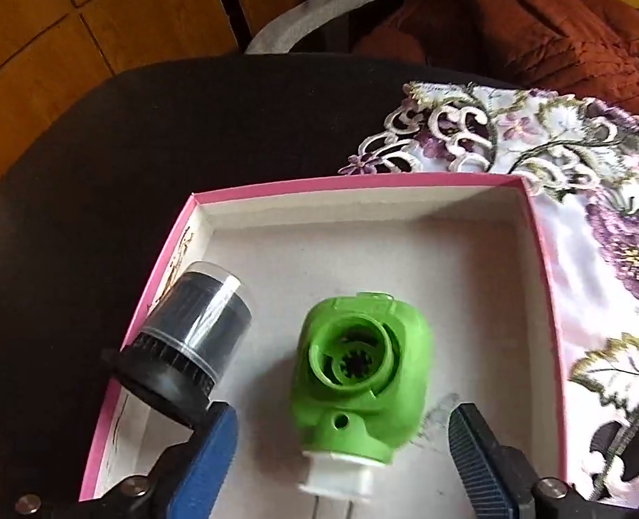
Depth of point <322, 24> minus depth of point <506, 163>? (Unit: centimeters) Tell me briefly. The distance from the camera to point <322, 24> exceeds that to point <506, 163> by 36.1 cm.
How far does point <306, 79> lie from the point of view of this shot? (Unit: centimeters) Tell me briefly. Looking through the camera, point <306, 79> is about 35.4 cm away.
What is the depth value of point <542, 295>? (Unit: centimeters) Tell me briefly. In camera coordinates, point <542, 295> has a depth of 14.0 cm.
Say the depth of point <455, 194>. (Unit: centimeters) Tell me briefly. Seen from the camera, point <455, 194> lies at a depth of 18.8 cm.
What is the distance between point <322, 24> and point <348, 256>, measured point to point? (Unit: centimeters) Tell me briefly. The straight-line distance between point <322, 24> and point <348, 256> is 54.9 cm.
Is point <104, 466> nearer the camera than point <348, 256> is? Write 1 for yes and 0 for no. 1
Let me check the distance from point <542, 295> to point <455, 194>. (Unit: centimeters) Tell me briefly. The distance separating point <542, 295> and point <455, 194> is roughly 7.0 cm.
